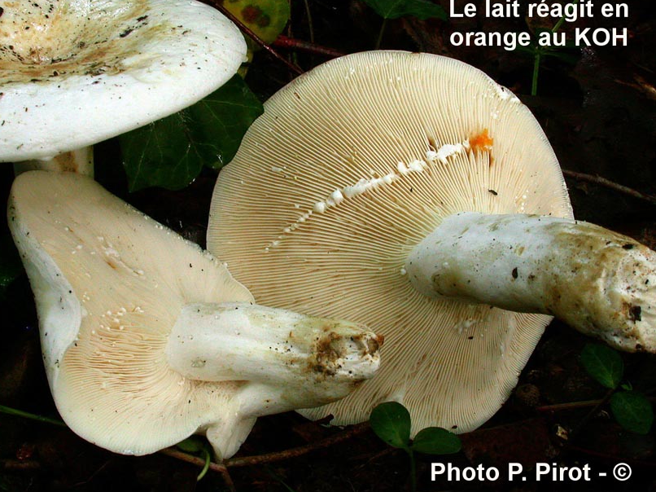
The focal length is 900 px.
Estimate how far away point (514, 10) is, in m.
0.305
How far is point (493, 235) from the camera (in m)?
0.222
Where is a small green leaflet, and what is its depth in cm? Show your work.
Location: (190, 139)
Opposite edges: (128, 175), (256, 98)
Size in pixels = √((256 − 128)² + (175 − 98)²) = 149 px
Actual size ≈ 4.1 cm
Distance from the camera = focal length × actual size ÷ size in pixels = 900 × 4.1 ÷ 149 = 24.8 cm
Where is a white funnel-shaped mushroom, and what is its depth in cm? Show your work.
Location: (162, 327)
Opposite edges: (12, 233), (334, 399)
Size in pixels = √((334 − 12)² + (399 − 233)²) = 362 px
Actual size ≈ 9.2 cm
Distance from the camera = focal length × actual size ÷ size in pixels = 900 × 9.2 ÷ 362 = 22.9 cm
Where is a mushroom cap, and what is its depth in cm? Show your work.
Location: (377, 208)
Opposite edges: (334, 61), (458, 429)
Size in pixels = √((458 − 334)² + (429 − 61)²) = 388 px
Actual size ≈ 10.6 cm
Distance from the camera = focal length × actual size ÷ size in pixels = 900 × 10.6 ÷ 388 = 24.6 cm
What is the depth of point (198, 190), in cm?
27.6
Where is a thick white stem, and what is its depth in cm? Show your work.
Location: (273, 352)
Opposite edges: (168, 339), (377, 366)
Size in pixels = √((377 − 168)² + (366 − 339)²) = 211 px
Actual size ≈ 5.4 cm
Distance from the camera = focal length × actual size ÷ size in pixels = 900 × 5.4 ÷ 211 = 23.0 cm
